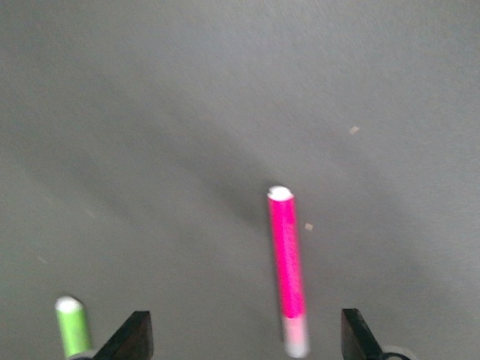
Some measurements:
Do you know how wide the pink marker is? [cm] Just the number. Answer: 1.6
